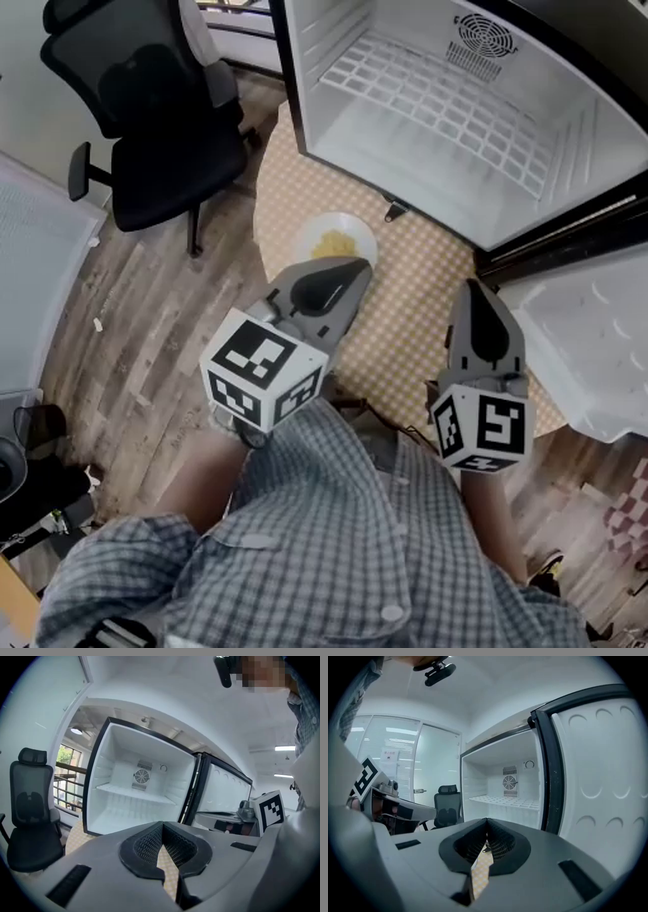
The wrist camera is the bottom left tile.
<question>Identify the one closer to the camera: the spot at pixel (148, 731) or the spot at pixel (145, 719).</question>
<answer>the spot at pixel (148, 731)</answer>
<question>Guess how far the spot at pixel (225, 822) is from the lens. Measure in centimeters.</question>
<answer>10.9 cm</answer>
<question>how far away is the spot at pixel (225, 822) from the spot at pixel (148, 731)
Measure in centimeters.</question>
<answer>33.6 cm</answer>
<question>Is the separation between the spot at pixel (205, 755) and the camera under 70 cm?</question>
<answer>yes</answer>
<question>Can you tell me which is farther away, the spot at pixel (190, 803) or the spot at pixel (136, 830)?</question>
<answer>the spot at pixel (190, 803)</answer>
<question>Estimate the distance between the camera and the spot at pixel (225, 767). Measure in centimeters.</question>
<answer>28.1 cm</answer>
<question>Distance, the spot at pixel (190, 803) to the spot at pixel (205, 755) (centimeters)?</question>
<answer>20.4 cm</answer>
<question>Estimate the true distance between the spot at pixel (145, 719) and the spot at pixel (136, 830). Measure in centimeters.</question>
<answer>289.4 cm</answer>
